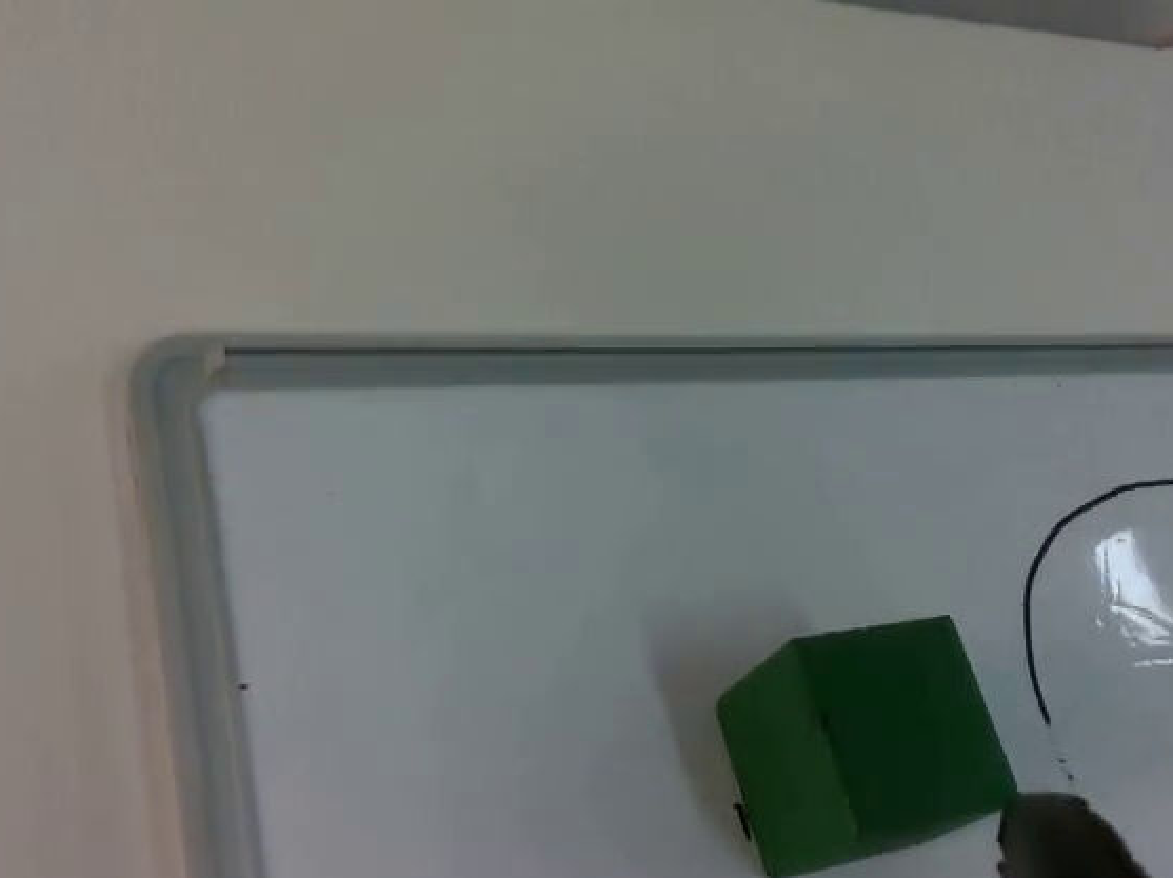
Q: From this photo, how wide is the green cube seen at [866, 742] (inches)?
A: around 2.6 in
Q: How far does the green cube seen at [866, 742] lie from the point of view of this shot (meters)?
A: around 0.299 m
